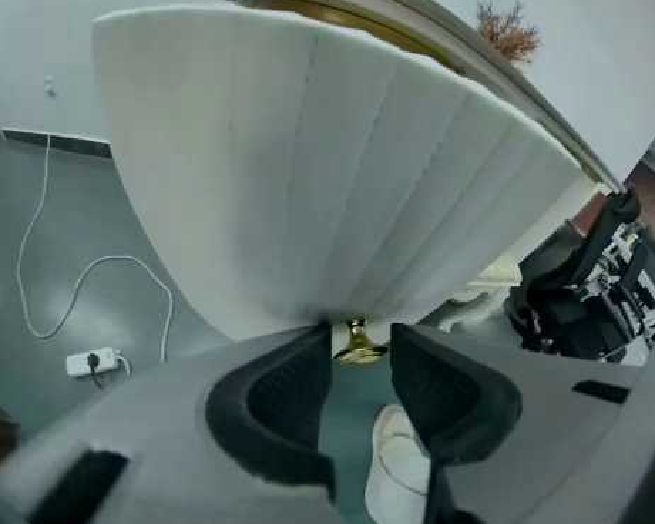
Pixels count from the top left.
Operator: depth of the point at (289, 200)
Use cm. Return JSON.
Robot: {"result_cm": 7.2}
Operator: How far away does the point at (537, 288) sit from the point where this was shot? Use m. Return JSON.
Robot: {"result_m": 0.832}
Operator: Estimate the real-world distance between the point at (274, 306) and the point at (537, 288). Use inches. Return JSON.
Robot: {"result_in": 52.7}
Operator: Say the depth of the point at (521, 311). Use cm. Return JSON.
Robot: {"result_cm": 113.7}
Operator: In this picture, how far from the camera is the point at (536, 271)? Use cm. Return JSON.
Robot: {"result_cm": 109.8}
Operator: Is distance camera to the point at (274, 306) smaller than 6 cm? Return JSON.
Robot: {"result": false}
